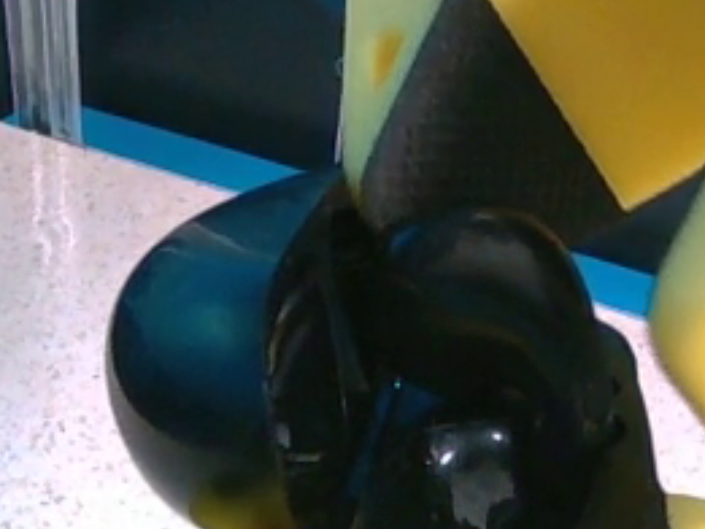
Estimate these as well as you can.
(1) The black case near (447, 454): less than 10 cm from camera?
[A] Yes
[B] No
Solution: A
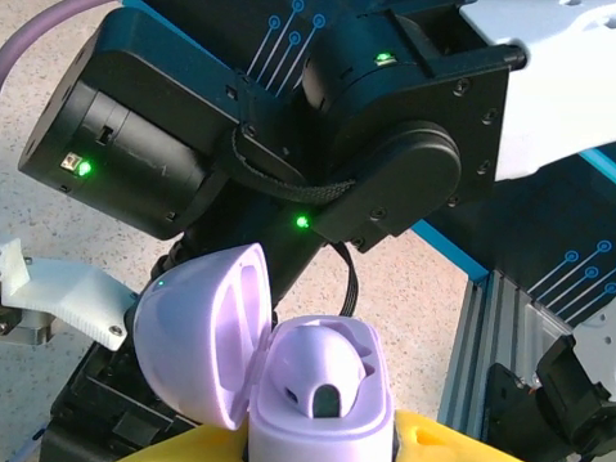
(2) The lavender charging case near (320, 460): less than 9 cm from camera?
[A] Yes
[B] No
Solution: A
